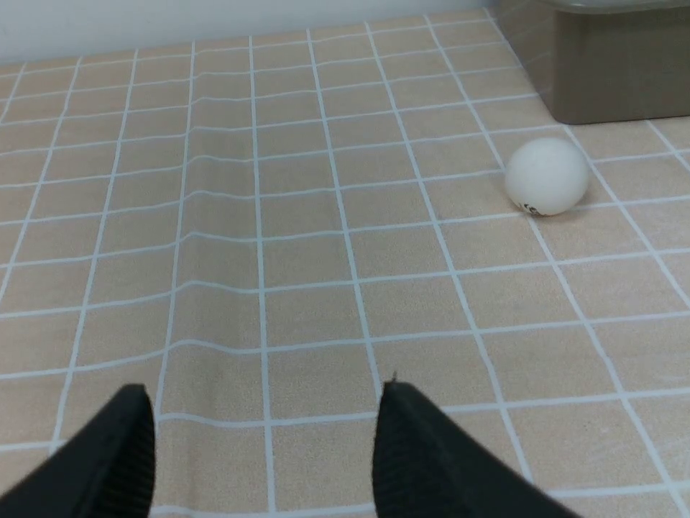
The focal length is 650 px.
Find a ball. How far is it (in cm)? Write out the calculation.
Location: (546, 180)
Edge pixels: (547, 137), (547, 215)
Size in pixels = 215 − 137 = 78 px
True size ≈ 3.9 cm
Depth = focal length × true size ÷ size in pixels = 650 × 3.9 ÷ 78 = 32.5 cm
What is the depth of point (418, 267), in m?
0.331
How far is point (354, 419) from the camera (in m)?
0.270
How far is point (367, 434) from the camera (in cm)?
26.4
